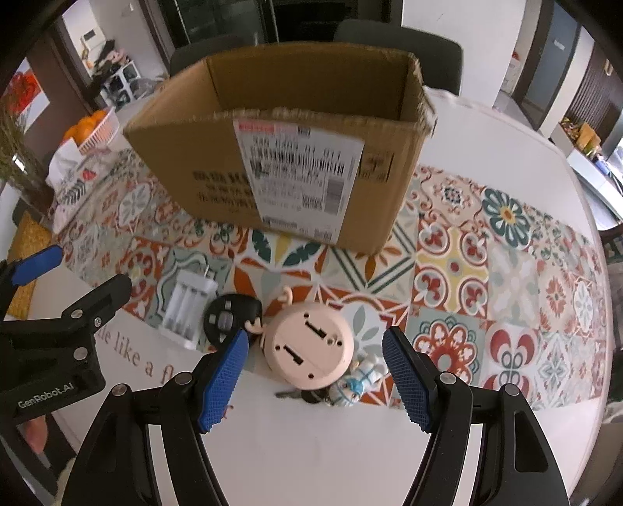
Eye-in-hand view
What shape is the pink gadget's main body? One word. Round
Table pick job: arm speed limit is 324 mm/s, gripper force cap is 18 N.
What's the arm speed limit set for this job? 324 mm/s
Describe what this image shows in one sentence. A gripper with blue-padded fingers is held over a white table with a patterned tile-style runner, where an open cardboard box sits behind a few small items.
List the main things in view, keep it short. Cardboard box, pink round gadget, white battery charger, black fob-like item, small keychain, patterned runner, oranges in a basket
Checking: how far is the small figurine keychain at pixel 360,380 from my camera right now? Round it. 17 cm.
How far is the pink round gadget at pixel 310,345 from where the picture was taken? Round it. 17 cm.
